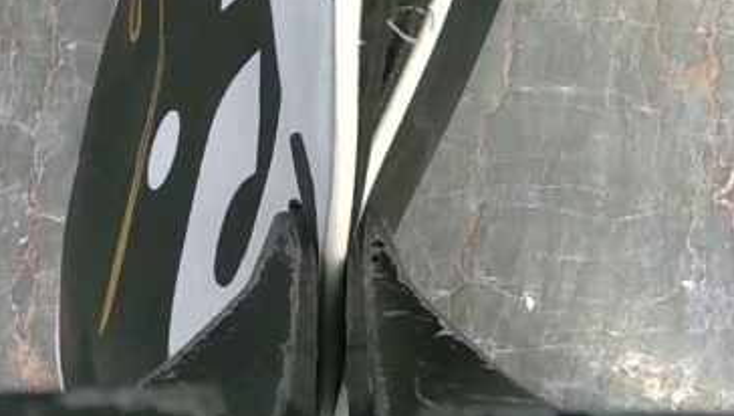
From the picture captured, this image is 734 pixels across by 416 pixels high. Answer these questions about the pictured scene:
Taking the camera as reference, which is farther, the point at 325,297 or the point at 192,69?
the point at 192,69

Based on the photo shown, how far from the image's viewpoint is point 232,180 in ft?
0.558

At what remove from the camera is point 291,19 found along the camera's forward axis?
0.455 ft

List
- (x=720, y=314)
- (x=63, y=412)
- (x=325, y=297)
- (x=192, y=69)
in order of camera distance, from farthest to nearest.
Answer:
(x=720, y=314), (x=192, y=69), (x=325, y=297), (x=63, y=412)

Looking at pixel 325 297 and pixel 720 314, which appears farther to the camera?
pixel 720 314

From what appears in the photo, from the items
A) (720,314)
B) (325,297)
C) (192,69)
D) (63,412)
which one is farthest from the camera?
(720,314)

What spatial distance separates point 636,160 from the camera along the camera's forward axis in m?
0.327

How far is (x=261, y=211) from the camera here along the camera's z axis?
0.154 metres

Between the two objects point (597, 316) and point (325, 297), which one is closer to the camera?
point (325, 297)

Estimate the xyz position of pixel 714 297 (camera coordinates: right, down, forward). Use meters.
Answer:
(0.129, 0.033, 0.331)

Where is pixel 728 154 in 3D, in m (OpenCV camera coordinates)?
(0.133, -0.020, 0.324)

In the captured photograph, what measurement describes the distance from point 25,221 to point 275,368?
29.2 centimetres

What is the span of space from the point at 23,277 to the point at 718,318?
0.884 feet

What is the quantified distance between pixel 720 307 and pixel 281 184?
0.787 ft

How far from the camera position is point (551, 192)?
33.1cm

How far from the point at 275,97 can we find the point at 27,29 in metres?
0.230

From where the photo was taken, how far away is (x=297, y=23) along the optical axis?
5.35 inches

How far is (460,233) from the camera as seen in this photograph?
335 mm

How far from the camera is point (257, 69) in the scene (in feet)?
0.517

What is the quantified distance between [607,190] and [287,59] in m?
0.215

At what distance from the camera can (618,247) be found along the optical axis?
0.331 meters

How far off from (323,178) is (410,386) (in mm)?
50

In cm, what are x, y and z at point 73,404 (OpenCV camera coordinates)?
(-1.2, 0.8, 3.5)
